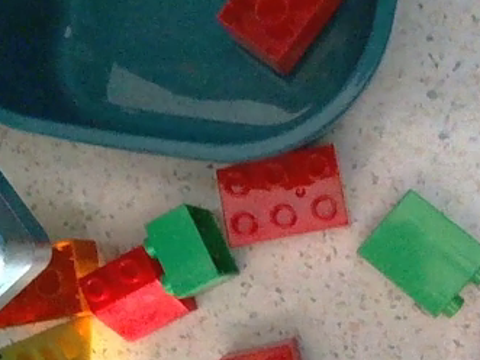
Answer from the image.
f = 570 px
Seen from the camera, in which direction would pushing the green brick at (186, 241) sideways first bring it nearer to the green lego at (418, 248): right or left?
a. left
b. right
b
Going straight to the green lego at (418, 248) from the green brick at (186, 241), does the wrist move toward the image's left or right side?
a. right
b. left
a
